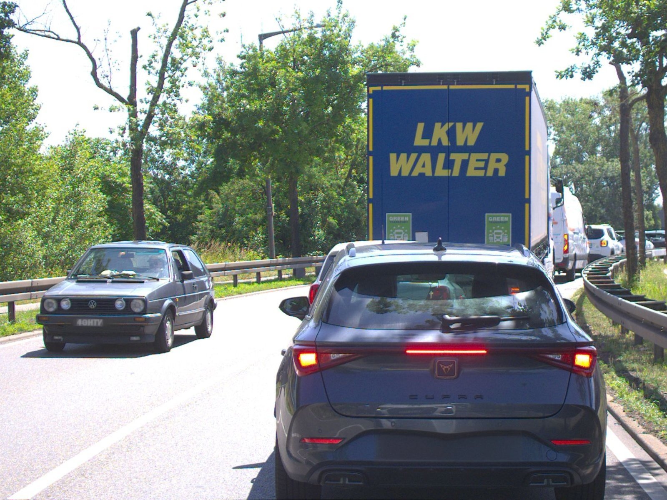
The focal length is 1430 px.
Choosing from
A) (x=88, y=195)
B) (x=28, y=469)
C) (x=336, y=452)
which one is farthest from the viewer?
(x=88, y=195)

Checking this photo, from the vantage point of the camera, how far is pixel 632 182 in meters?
29.9

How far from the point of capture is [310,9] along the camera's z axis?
4401cm

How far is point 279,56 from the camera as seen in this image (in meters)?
42.8

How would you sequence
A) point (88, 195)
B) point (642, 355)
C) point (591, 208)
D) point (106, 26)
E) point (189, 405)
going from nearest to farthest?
point (189, 405)
point (642, 355)
point (106, 26)
point (88, 195)
point (591, 208)

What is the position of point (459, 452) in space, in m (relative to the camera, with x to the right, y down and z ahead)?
(0.59, 0.94, 6.66)

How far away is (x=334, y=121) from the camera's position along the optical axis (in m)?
43.9

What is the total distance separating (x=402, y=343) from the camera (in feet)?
22.2

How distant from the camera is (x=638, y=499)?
8.17 meters

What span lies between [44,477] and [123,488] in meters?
0.58

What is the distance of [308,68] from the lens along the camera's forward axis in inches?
1746

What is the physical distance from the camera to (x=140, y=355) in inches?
702

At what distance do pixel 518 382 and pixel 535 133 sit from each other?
51.2 ft

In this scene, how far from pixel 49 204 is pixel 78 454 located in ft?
101

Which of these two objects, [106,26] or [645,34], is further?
[106,26]

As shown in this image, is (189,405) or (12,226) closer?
(189,405)

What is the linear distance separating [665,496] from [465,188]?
46.6ft

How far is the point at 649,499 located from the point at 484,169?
14317 millimetres

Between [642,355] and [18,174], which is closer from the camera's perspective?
[642,355]

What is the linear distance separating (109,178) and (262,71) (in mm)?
7084

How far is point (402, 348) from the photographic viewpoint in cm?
674

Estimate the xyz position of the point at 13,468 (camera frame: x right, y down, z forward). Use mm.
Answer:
(-2076, 1410, 9266)

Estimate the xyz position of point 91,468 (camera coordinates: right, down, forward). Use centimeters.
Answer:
(-158, 142, 933)
